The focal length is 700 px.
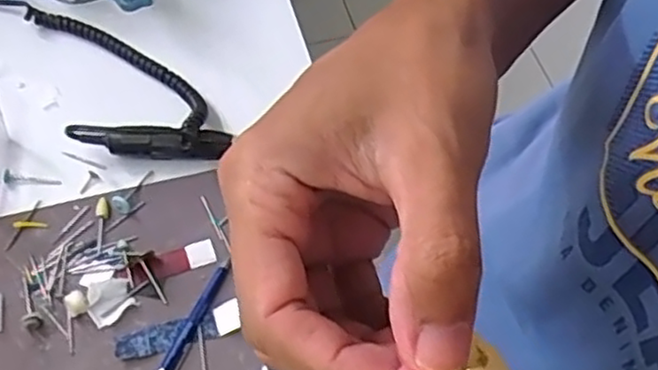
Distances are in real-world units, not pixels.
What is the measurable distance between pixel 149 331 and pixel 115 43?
0.282 m

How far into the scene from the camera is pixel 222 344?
0.532 meters

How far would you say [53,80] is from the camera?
0.638 m

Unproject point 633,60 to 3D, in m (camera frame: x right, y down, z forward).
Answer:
(0.104, -0.043, 0.240)

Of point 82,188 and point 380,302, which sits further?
point 82,188

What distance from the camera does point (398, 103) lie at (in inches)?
7.36

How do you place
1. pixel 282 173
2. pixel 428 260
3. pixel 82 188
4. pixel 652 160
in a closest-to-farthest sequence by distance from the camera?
1. pixel 428 260
2. pixel 282 173
3. pixel 652 160
4. pixel 82 188

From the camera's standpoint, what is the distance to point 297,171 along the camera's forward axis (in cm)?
18.9

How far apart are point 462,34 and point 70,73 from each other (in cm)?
52.8

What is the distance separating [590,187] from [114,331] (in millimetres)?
385

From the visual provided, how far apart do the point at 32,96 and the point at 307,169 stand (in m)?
0.527

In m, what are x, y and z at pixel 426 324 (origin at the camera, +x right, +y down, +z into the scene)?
(0.023, 0.033, 0.167)

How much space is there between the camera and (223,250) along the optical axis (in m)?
0.568

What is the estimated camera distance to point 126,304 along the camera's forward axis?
0.542 m

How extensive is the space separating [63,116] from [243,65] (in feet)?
0.570

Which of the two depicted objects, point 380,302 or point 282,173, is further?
point 380,302

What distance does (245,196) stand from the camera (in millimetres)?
188

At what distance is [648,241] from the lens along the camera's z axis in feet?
0.766

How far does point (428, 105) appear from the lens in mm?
183

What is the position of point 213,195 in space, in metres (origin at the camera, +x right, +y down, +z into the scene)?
(-0.098, 0.008, 0.590)

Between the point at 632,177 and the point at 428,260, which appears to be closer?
the point at 428,260

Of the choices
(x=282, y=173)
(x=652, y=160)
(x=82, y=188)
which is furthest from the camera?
(x=82, y=188)

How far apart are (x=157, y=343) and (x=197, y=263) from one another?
0.070m
